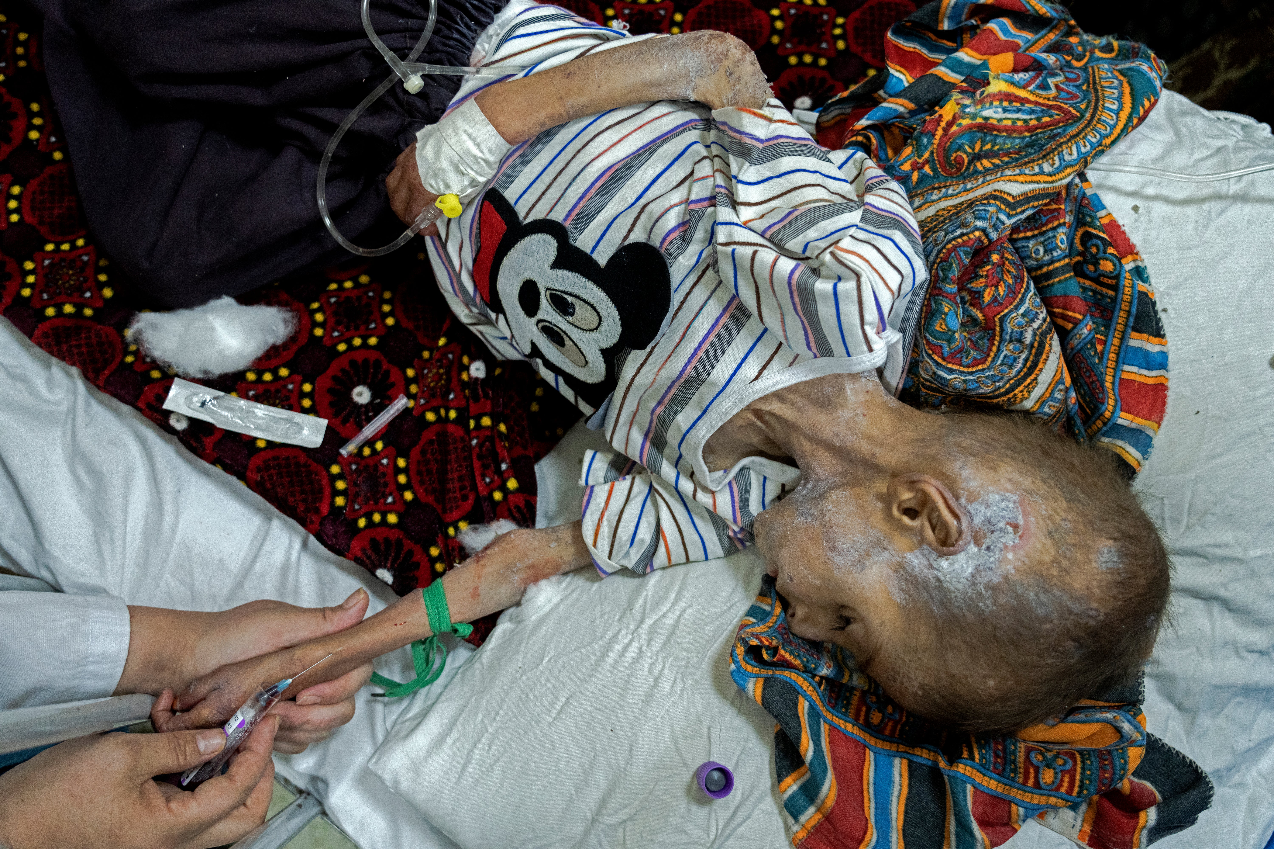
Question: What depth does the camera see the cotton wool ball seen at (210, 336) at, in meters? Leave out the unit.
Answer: 0.496

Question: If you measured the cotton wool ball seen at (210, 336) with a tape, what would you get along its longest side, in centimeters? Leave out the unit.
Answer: 7.5

